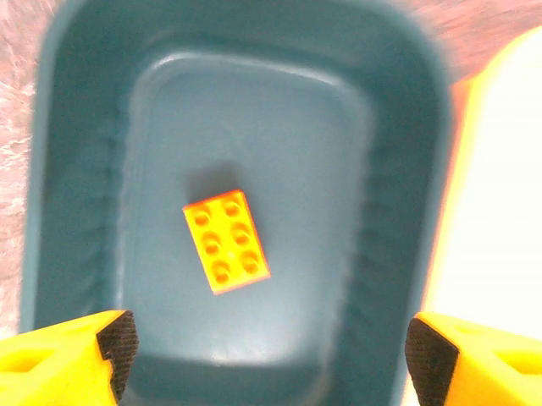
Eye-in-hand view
[request] Estimate the real-world distance between the spot at pixel <140, 183> and the teal container at pixel <77, 169>. Answer in m.
[reply] 0.043m.
[request] Depth ordering question: the spot at pixel <135, 147> in front of the teal container at pixel <77, 169> relative to the camera? Write 1 for yes and 0 for no.
[reply] 0
[request] How far off is the spot at pixel <140, 183> from whoever took this picture? Answer in m.
[reply] 0.186m.
[request] camera to the spot at pixel <450, 342> longer than camera to the spot at pixel <537, 131>? Write 1 for yes and 0 for no.
[reply] 0
[request] Report the depth value at the spot at pixel <437, 248>. Answer in m.
[reply] 0.141m.
[request] How far does the spot at pixel <261, 24> lie from the point of view of this shot? Answer in m.
[reply] 0.153m.
[request] Please tell me the depth of the spot at pixel <332, 384> as seen from the camera. Answer in m.
[reply] 0.203m.
